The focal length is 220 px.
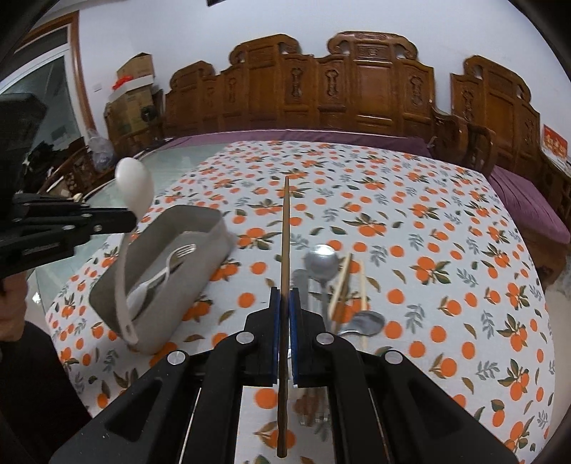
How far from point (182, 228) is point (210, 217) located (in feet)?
0.241

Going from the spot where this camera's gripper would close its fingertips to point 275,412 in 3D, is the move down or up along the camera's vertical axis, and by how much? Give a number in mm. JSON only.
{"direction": "down", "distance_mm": 113}

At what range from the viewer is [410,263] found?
25.2 centimetres

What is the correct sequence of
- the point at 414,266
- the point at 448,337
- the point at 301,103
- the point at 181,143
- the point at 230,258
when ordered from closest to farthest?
the point at 448,337
the point at 414,266
the point at 230,258
the point at 301,103
the point at 181,143

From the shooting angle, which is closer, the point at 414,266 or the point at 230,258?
the point at 414,266

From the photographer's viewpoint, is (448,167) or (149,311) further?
(448,167)

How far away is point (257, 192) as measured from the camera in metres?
0.428

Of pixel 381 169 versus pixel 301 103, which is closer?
pixel 381 169

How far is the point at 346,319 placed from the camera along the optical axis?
0.694 ft

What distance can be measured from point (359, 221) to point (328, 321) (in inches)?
6.89

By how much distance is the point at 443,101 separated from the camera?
0.806 m

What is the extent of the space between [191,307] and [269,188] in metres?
0.279

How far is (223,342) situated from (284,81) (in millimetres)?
1461

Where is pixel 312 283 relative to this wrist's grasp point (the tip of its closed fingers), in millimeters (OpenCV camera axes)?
(31, 13, 122)

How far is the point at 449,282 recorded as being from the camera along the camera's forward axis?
21.8 cm

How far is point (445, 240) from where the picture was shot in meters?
0.271

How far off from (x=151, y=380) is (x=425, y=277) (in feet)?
0.938

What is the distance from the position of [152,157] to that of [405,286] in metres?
1.081

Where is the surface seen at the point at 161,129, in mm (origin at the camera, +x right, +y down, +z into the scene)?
(-1156, -1046, 1640)

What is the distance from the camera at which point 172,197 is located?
1.538ft

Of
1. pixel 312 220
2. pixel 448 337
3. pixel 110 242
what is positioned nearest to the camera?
pixel 448 337

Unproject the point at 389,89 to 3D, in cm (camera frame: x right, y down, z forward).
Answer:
(57.6, -83.0, 88.6)

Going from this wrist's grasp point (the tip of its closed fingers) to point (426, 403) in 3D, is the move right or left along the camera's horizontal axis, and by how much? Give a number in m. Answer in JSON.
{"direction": "right", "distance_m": 0.043}

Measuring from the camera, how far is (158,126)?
1.600 m

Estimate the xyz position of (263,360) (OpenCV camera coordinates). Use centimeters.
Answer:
(-0.7, 4.3, 7.1)

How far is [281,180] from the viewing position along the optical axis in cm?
45.1

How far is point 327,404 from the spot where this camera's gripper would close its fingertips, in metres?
0.113
